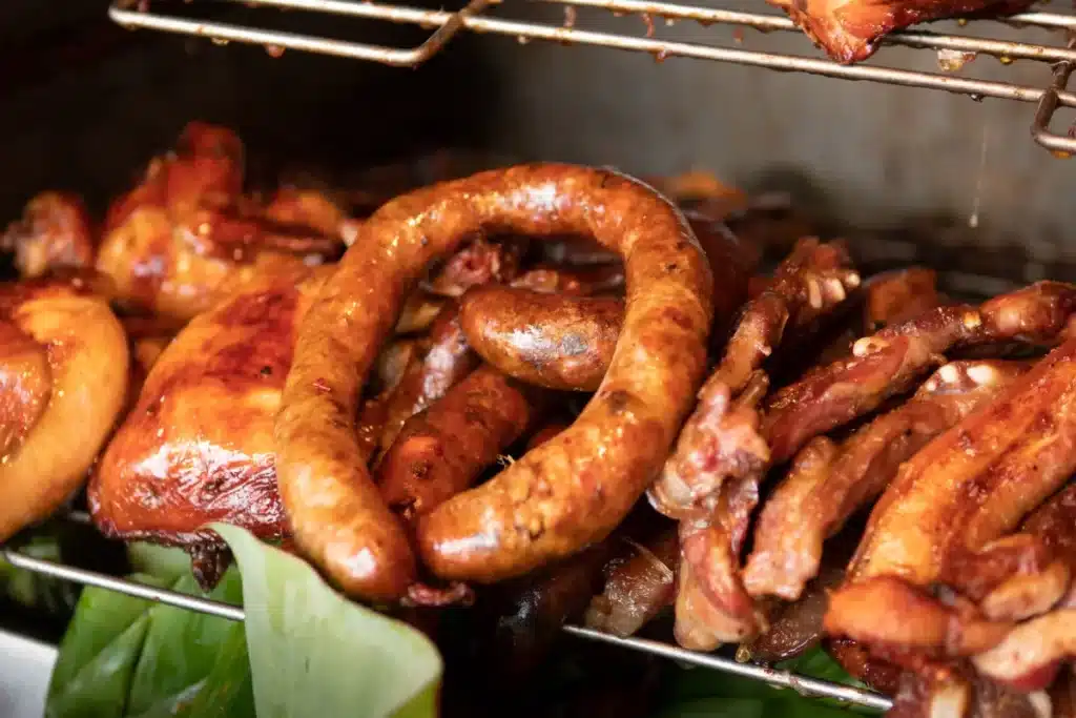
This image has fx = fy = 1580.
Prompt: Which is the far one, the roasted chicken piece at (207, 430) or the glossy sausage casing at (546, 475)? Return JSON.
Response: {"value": "roasted chicken piece"}

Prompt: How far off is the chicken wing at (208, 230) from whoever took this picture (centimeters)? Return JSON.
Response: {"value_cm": 76.0}

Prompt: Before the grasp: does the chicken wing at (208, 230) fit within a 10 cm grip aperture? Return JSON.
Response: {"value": true}

